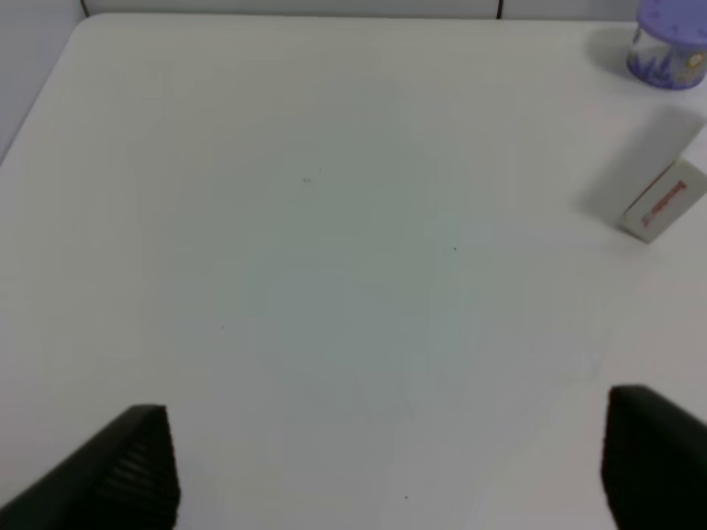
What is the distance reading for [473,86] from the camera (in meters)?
0.59

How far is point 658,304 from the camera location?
444mm

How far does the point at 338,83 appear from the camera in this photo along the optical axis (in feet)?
1.92

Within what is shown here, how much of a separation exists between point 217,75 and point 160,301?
0.24 m

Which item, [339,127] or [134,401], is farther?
[339,127]

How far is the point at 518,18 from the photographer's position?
0.65m

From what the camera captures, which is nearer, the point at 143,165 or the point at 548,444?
the point at 548,444

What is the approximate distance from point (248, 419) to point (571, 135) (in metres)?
0.35

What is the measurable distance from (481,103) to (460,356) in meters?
0.26

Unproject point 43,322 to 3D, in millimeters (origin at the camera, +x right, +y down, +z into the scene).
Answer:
(-198, 34, 423)

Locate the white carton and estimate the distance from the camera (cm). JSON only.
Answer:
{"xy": [663, 199], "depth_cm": 44.7}

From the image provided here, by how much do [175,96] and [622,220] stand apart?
0.37 m

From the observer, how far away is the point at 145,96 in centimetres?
56.8

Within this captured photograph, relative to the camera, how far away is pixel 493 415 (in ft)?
1.28

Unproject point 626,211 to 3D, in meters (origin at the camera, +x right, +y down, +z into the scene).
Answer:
(0.188, -0.040, 0.475)

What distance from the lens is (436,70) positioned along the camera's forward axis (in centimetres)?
60.2

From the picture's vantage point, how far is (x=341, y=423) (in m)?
0.39
